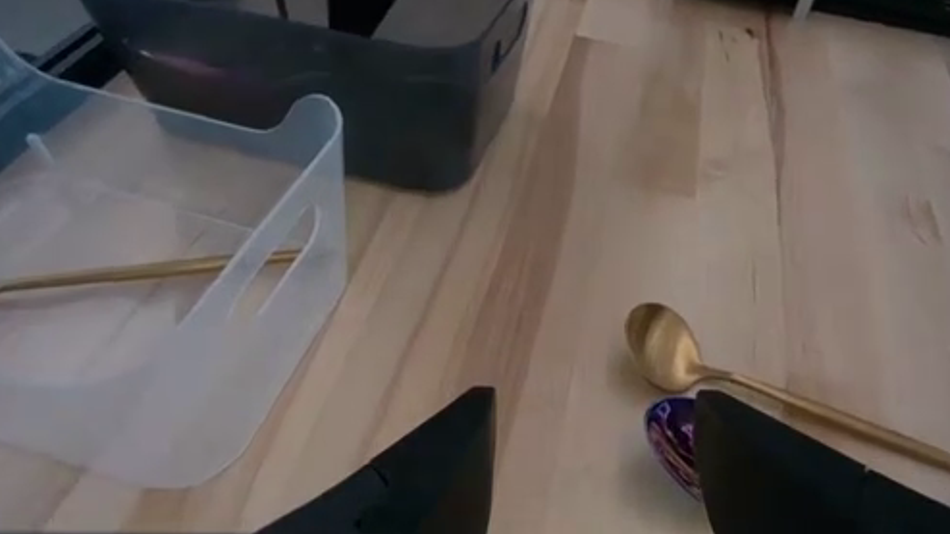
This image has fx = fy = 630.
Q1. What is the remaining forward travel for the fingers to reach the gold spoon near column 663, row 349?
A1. Measured along the approach axis, the fingertips are short of the gold spoon near column 663, row 349 by 0.139 meters.

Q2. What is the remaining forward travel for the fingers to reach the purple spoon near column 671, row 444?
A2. Measured along the approach axis, the fingertips are short of the purple spoon near column 671, row 444 by 0.094 meters.

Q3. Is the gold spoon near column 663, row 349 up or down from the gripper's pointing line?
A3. In the gripper frame, pointing straight at the gold spoon near column 663, row 349 requires the gripper to move down.

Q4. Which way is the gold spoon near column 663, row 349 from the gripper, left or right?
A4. The side of the gripper that the gold spoon near column 663, row 349 is on is the right.

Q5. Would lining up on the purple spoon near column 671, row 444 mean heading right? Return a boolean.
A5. True

